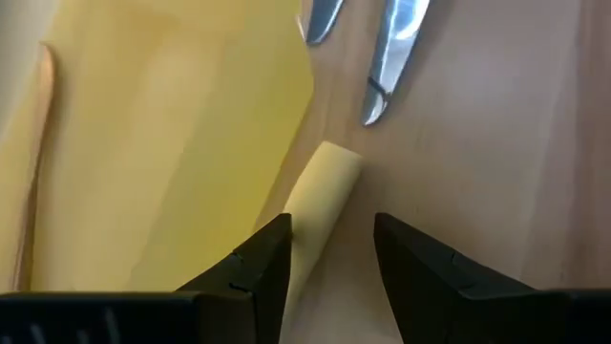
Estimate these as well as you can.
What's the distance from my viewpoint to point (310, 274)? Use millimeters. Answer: Point (310, 274) sits about 129 millimeters away.
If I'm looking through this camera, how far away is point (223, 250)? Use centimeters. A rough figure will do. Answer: I'd estimate 14 centimeters.
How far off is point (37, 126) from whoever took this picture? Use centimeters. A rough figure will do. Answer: Approximately 18 centimeters.
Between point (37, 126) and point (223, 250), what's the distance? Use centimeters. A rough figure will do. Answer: It comes to 14 centimeters.
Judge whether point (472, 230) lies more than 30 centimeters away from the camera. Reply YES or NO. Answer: NO
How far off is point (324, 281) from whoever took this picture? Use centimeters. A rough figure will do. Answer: It's roughly 13 centimeters from the lens.
